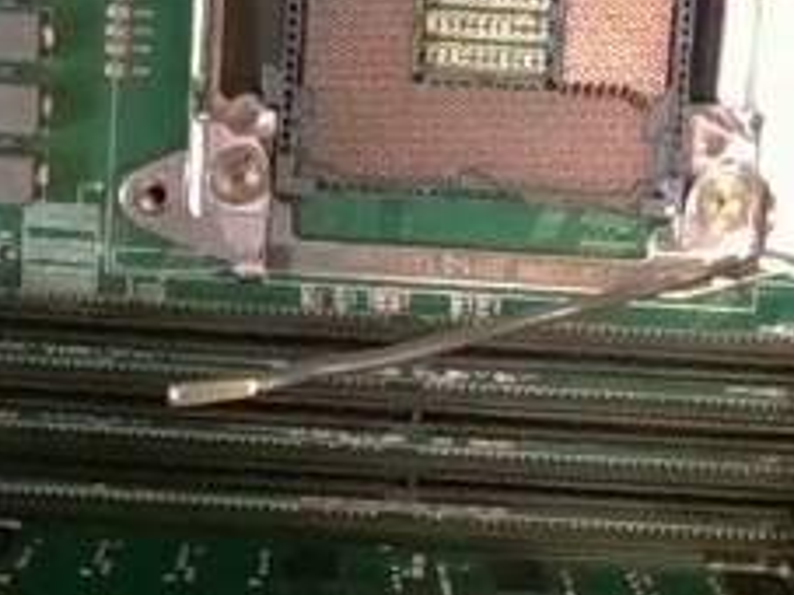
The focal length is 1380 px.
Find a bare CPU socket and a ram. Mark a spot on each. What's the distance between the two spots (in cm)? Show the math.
Bare CPU socket: pixel (470, 26), depth ≈ 20.1 cm
Ram: pixel (232, 575), depth ≈ 19.2 cm
Gap across the image ≈ 8.5 cm
Depth gap = 20.1 − 19.2 = 0.9 cm
Total distance = √(gap across the image² + depth gap²) = √(8.5² + 0.9²) = 8.5 cm
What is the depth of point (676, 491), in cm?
20.5
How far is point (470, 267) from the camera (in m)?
0.205
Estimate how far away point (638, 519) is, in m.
0.207
